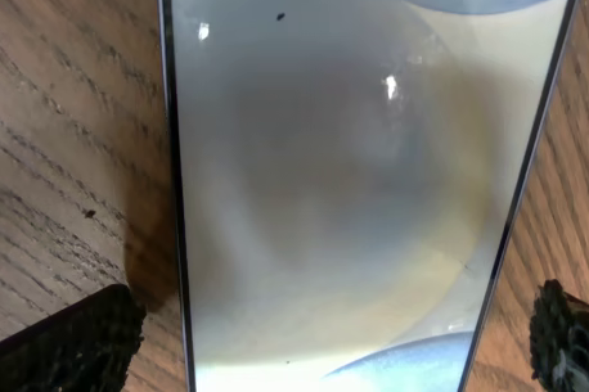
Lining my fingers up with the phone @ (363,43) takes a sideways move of 5mm to the right.
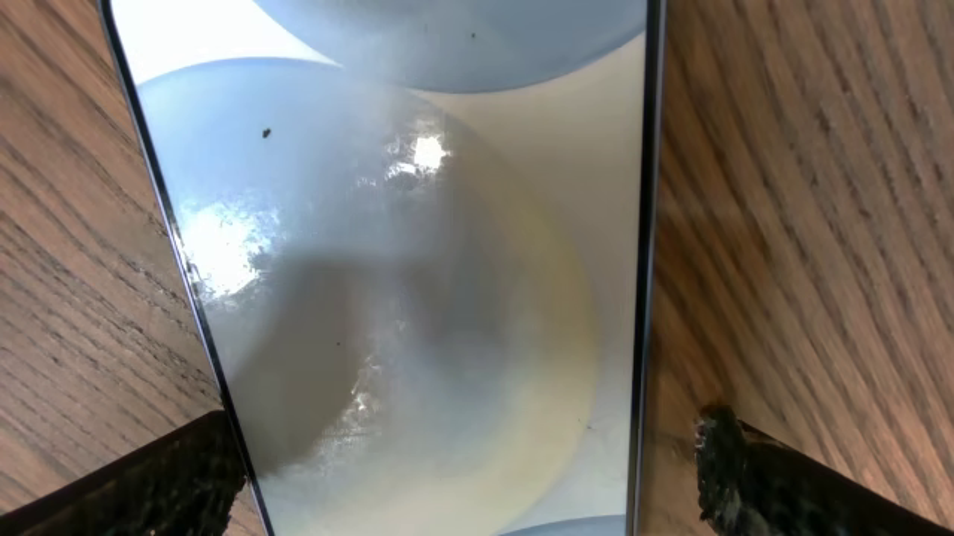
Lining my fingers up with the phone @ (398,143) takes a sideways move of 12mm to the left.
